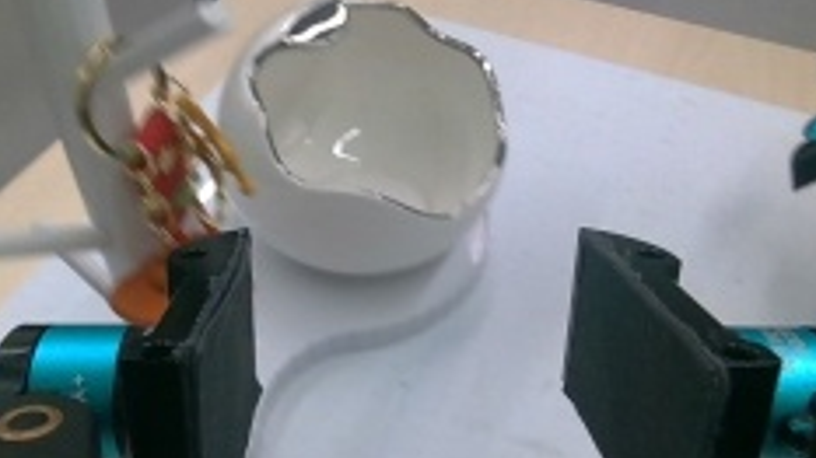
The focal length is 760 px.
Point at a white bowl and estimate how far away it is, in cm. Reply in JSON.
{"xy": [358, 113], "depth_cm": 38.8}
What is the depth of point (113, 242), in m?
0.215
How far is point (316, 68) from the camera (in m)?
0.361
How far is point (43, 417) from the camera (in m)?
0.070
